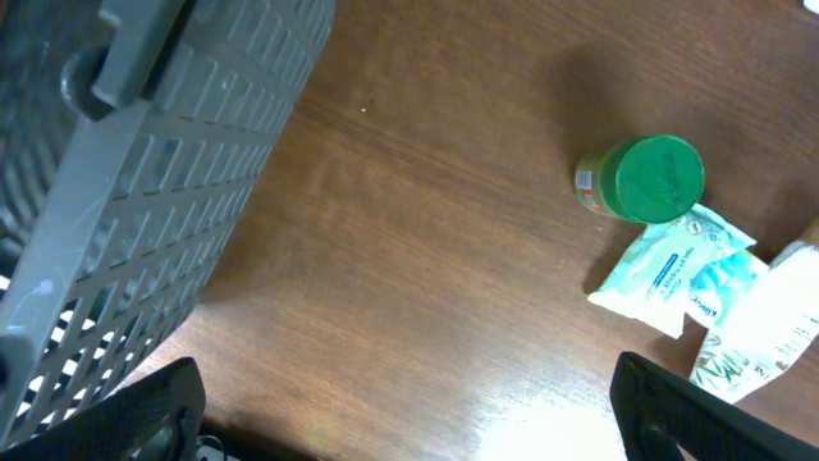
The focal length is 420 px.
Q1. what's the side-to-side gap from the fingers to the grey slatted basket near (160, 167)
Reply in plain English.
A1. For the grey slatted basket near (160, 167): 11.0 cm to the left.

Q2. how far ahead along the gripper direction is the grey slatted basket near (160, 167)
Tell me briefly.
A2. 10.4 cm forward.

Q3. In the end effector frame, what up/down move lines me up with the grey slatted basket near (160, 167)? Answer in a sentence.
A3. That's 1.8 cm up, gripper frame.

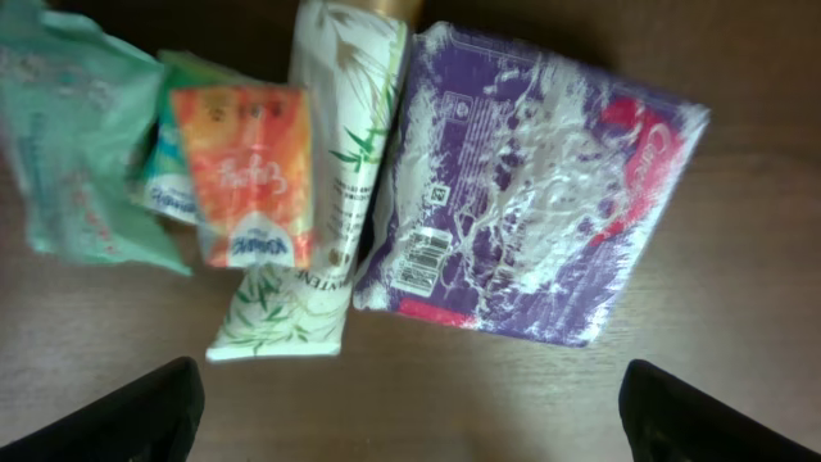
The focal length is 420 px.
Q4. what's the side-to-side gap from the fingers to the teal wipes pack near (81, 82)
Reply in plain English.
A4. For the teal wipes pack near (81, 82): 12.7 cm to the left.

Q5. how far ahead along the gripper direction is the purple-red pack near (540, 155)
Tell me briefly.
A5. 8.8 cm forward.

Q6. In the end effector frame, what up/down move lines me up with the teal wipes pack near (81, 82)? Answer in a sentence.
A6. That's 5.7 cm up, gripper frame.

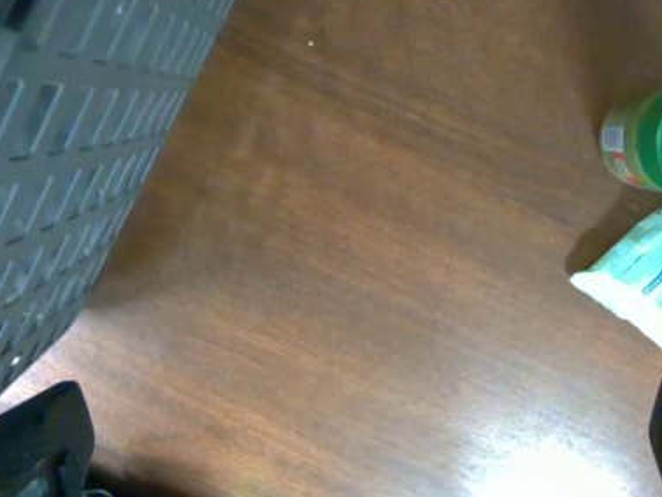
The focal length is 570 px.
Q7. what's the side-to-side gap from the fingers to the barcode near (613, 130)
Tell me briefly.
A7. For the barcode near (613, 130): 15.0 cm to the right.

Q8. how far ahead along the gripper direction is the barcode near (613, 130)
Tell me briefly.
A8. 27.6 cm forward.

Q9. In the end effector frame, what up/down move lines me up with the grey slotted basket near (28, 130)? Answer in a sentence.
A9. That's 1.5 cm up, gripper frame.

